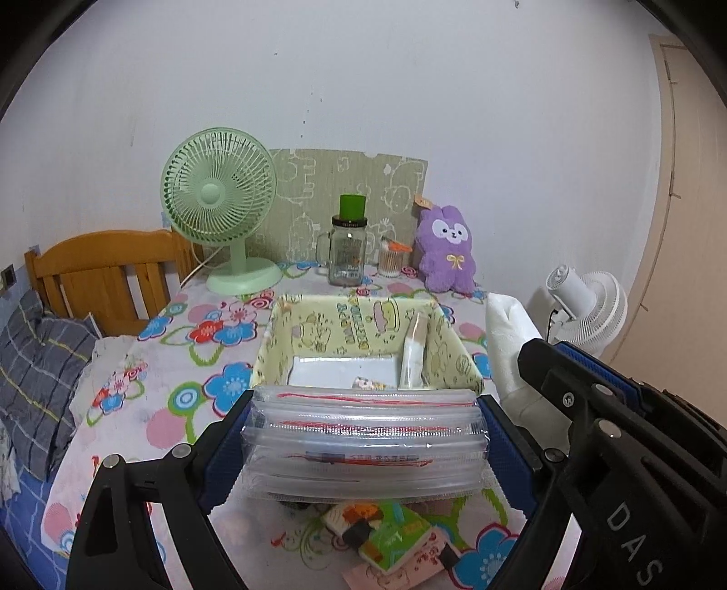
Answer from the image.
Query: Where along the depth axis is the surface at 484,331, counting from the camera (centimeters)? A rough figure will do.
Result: It's 48 cm away.
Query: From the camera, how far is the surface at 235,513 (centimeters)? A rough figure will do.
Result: The surface at 235,513 sits about 18 cm away.
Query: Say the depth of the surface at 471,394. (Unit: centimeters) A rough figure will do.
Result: Its depth is about 10 cm.
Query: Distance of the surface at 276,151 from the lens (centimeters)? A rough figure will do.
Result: 54 cm, roughly.
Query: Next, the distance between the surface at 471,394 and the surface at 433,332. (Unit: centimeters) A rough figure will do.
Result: roughly 23 cm
